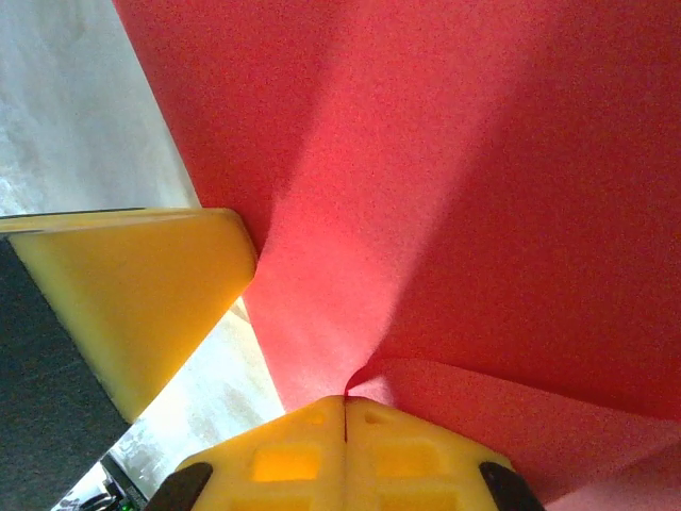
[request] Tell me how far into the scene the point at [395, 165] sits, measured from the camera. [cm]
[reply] 6.3 cm
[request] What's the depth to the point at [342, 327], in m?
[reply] 0.088 m
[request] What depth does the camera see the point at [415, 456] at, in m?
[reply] 0.071 m
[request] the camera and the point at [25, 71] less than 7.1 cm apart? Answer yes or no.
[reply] no
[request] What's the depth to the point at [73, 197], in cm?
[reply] 17.9 cm
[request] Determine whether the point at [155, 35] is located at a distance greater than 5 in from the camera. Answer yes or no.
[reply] no
